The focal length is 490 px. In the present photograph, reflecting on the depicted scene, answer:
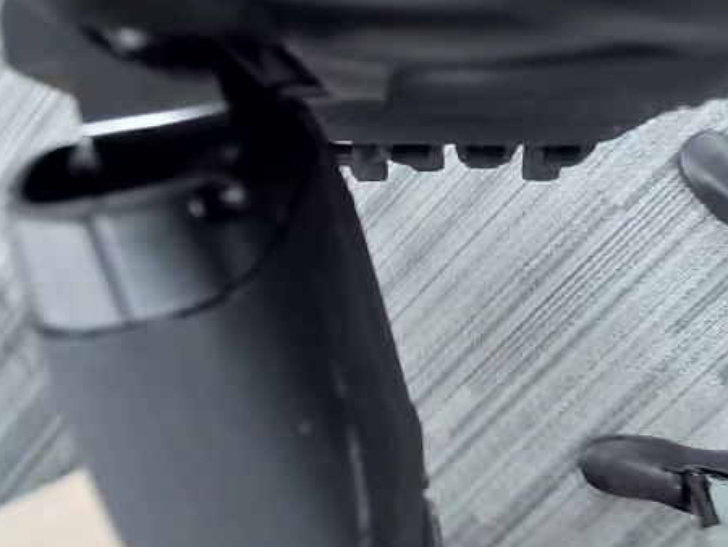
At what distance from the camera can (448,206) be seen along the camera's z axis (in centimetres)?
62.1

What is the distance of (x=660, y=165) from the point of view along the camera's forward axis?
53.2cm

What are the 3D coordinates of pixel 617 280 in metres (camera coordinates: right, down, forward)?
(0.300, 0.010, 0.554)

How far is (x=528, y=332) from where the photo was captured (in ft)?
1.940

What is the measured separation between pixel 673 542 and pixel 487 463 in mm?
227

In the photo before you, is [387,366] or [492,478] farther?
[492,478]

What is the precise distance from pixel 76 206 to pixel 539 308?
597mm

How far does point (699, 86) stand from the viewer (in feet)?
0.184

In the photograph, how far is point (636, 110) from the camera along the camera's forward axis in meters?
0.067

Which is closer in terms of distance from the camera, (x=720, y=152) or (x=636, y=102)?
(x=636, y=102)

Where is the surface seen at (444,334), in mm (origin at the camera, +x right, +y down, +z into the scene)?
(104, 80, 628)

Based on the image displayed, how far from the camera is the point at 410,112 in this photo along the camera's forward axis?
0.062m

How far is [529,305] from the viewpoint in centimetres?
59.0

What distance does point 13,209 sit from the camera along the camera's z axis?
41 millimetres

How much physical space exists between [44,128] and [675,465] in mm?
993

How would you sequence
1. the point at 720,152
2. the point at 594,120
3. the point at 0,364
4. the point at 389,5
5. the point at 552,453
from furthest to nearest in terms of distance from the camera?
the point at 0,364 → the point at 552,453 → the point at 720,152 → the point at 594,120 → the point at 389,5

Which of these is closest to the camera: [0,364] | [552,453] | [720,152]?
[720,152]

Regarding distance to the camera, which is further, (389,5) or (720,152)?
(720,152)

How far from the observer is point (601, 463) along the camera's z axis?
554mm

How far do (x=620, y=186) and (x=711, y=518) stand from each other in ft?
1.149

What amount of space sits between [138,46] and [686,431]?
2.147ft

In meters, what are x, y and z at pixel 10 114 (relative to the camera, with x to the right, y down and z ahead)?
(-0.556, -0.252, 0.831)

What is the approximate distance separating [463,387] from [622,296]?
0.224m
